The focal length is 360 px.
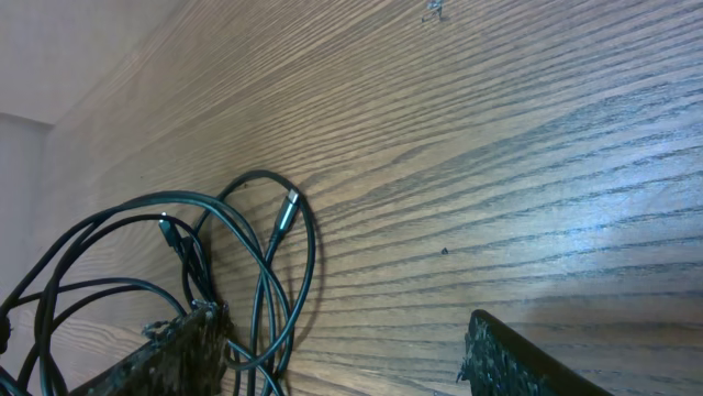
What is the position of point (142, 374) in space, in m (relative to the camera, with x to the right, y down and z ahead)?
(-0.035, 0.030, 0.060)

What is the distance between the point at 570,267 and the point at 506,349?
0.091 m

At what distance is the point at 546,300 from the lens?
14.7 cm

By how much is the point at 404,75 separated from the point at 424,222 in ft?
0.283

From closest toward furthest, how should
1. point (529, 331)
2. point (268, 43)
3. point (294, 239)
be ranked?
point (529, 331), point (294, 239), point (268, 43)

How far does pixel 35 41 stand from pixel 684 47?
2.288ft

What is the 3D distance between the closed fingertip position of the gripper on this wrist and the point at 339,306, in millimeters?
123

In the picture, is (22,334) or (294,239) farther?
(22,334)

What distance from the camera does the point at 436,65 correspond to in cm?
19.4

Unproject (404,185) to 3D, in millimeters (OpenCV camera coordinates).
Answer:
(31, -6, 197)

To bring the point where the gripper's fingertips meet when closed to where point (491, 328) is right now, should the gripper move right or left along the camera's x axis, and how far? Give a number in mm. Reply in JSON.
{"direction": "right", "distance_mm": 33}

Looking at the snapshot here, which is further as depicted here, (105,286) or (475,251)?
(105,286)

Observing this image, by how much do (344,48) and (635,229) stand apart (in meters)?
0.191

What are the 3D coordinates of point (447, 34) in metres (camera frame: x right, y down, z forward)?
(0.054, -0.088, 0.193)

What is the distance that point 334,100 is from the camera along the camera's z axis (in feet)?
0.786

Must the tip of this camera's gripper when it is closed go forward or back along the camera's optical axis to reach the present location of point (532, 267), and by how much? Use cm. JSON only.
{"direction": "forward", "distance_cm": 5.7}

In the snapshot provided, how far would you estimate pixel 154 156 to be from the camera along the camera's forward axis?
41.2cm

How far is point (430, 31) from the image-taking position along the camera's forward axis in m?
0.200

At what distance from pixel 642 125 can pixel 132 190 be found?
0.487 metres

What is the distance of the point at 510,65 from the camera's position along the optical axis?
16.9 centimetres

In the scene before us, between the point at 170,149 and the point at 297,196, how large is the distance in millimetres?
221

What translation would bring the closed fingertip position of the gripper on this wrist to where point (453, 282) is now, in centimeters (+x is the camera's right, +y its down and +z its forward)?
(5.1, 0.7, 7.8)

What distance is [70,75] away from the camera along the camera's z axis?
58.4 cm

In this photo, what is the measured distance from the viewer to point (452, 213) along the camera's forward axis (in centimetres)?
17.8

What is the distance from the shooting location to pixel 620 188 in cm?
13.7

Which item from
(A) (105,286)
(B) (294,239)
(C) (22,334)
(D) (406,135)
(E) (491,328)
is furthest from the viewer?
(C) (22,334)
